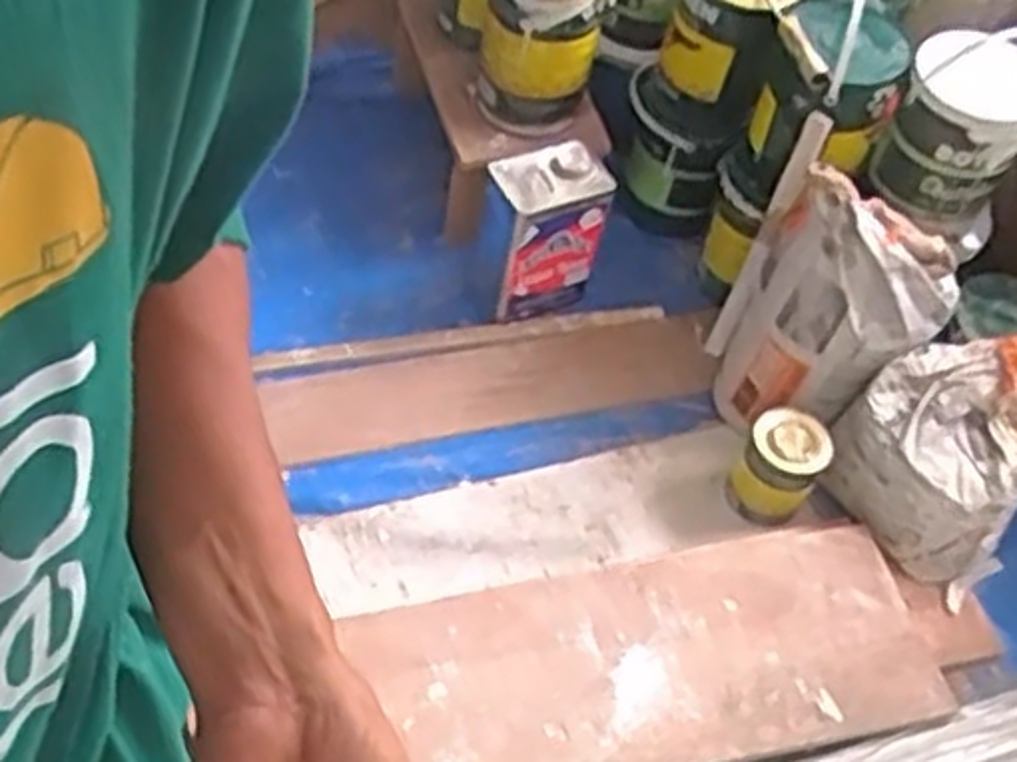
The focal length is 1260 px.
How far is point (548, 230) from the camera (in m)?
1.761
